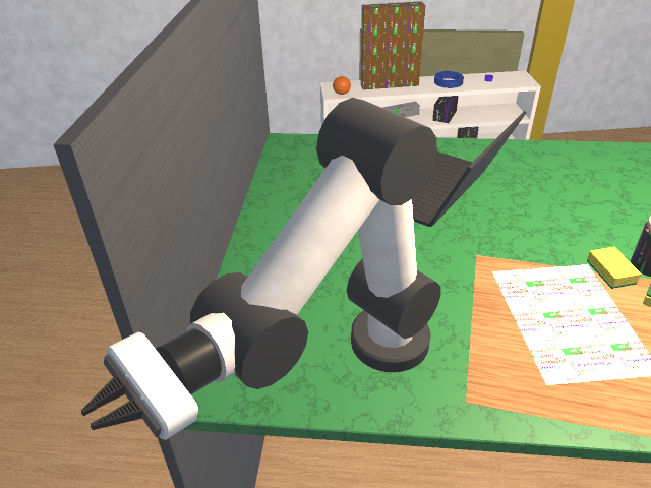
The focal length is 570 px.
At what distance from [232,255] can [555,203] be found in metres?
0.79

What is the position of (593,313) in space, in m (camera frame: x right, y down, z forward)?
(0.521, 0.135, 1.115)

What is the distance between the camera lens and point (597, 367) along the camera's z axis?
101.3 cm

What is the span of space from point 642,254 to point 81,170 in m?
1.07

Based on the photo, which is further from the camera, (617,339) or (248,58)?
(248,58)

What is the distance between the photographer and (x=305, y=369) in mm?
1023

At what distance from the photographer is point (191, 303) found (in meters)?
1.06

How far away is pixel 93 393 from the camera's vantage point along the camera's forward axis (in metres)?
2.03

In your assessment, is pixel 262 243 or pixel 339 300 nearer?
pixel 339 300

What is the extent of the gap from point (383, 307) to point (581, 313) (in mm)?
441

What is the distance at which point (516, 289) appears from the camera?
3.849ft

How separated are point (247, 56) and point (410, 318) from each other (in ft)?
2.70

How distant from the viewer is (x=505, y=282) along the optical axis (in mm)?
1191

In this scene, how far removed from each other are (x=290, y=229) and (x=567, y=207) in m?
0.91

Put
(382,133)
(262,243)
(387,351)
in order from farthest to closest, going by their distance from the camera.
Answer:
(262,243) → (387,351) → (382,133)

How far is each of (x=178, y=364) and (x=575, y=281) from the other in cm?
86.4

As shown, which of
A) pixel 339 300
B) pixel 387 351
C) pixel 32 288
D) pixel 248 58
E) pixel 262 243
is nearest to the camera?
pixel 387 351

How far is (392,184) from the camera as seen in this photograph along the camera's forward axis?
0.73 meters

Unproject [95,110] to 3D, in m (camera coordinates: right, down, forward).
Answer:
(-0.276, -0.160, 0.688)

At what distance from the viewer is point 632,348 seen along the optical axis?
104.5cm

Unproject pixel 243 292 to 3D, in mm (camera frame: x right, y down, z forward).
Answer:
(-107, 63, 748)

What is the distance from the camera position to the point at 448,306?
113.9cm
